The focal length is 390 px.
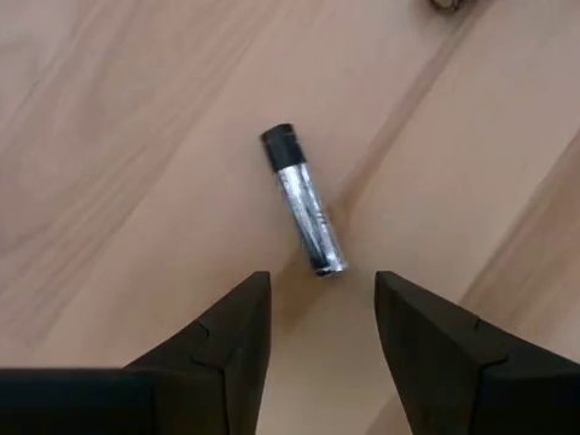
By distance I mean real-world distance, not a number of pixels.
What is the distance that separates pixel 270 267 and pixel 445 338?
0.189 feet

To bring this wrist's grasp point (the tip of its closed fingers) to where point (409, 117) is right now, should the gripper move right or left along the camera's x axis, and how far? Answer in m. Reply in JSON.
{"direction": "right", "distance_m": 0.025}

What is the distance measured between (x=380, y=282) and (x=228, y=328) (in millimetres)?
46

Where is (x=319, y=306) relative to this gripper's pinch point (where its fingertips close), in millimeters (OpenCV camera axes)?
(0, 6, 5)

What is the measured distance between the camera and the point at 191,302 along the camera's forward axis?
116 millimetres

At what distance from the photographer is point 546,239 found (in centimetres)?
11.1

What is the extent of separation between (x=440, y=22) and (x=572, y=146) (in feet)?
0.168

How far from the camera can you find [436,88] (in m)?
0.112

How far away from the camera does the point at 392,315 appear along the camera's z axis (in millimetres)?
91

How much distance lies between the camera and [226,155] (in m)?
0.115

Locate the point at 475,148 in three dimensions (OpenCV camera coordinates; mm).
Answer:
(53, -20, 112)

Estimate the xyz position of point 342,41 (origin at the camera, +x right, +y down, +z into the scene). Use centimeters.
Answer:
(1.5, -5.0, 11.3)

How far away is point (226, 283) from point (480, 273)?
0.241ft

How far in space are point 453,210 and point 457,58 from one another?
0.043m

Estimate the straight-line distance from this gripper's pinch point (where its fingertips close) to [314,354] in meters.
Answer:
0.021

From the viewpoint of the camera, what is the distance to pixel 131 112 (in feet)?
0.379

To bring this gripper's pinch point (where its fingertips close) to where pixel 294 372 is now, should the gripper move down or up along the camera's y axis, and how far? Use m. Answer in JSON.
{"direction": "down", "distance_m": 0.026}

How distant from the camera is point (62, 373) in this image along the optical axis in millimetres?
35

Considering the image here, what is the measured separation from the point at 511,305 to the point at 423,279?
26 mm

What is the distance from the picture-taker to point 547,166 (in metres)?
0.111

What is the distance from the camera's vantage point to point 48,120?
11.7 centimetres

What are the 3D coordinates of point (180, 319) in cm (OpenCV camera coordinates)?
(-3.3, 3.1, 11.6)
